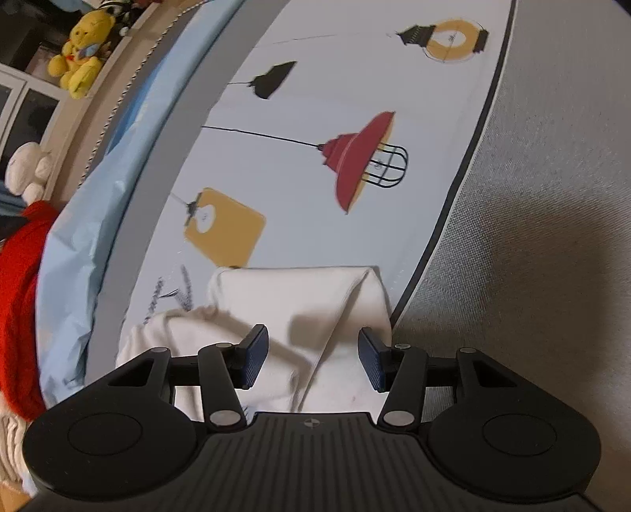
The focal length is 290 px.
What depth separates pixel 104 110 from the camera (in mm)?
762

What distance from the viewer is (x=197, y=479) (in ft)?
0.124

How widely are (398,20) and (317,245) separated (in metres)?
0.229

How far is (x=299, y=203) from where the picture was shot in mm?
218

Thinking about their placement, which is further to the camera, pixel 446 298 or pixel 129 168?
pixel 129 168

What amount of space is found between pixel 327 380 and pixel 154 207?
0.337 m

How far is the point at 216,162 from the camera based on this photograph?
29.5 cm

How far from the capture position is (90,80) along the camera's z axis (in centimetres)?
66.1

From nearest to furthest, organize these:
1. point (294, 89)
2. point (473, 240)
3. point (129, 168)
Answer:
1. point (473, 240)
2. point (294, 89)
3. point (129, 168)

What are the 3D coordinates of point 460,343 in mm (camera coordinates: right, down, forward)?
(78, 43, 138)

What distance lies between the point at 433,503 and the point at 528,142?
18.5cm

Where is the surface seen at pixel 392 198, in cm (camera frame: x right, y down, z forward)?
(5.1, -4.0, 17.7)

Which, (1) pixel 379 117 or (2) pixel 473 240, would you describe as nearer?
(2) pixel 473 240

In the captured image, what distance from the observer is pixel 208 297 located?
240 mm

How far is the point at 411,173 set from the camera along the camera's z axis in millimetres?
173

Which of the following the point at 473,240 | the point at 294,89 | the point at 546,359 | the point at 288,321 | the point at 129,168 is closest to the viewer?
the point at 546,359

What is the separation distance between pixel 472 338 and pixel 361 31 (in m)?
0.281

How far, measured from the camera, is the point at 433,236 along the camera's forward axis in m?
0.159

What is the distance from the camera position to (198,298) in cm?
26.5

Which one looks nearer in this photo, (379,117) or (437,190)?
(437,190)

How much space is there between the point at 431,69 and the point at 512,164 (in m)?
0.100

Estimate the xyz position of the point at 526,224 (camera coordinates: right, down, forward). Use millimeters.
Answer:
(116, -21, 129)

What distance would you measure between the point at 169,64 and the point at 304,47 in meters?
0.431
